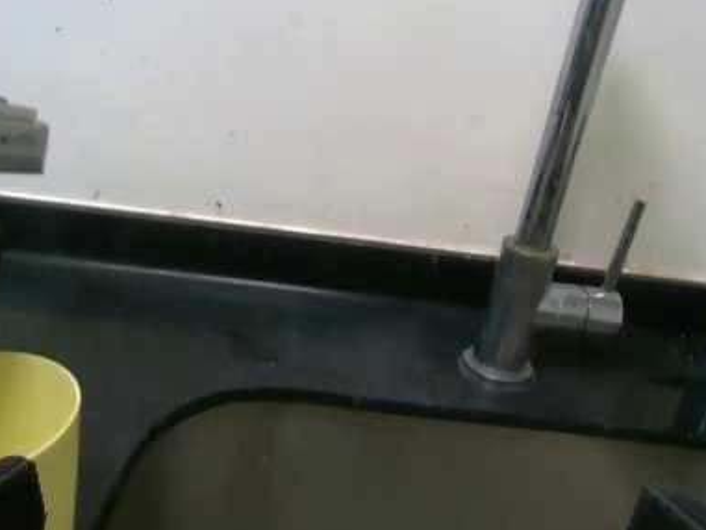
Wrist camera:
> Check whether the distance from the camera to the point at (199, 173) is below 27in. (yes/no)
Yes
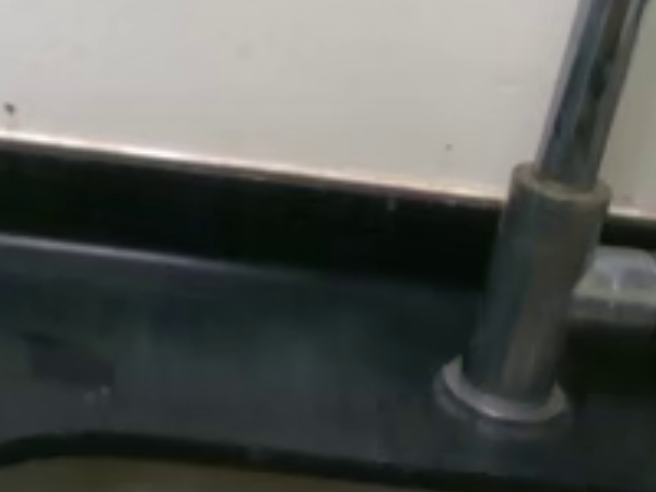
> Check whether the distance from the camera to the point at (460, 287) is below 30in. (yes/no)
Yes
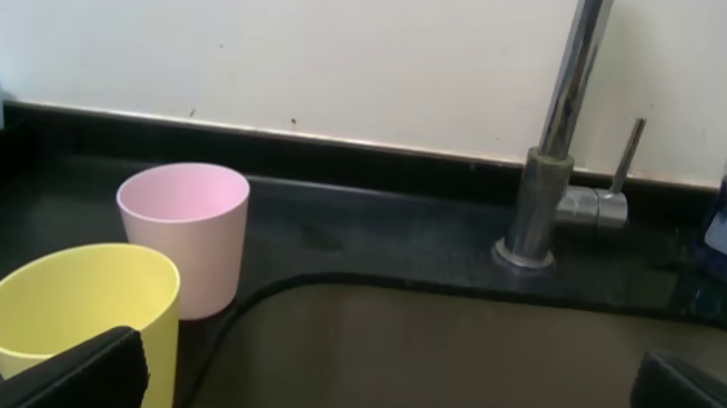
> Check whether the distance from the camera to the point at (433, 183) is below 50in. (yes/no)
Yes
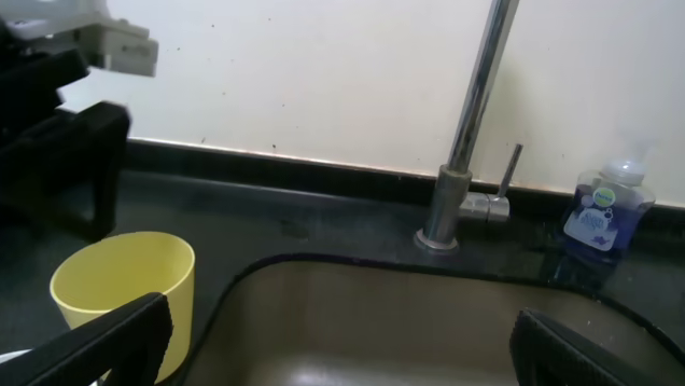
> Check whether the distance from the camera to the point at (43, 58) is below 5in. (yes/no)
No
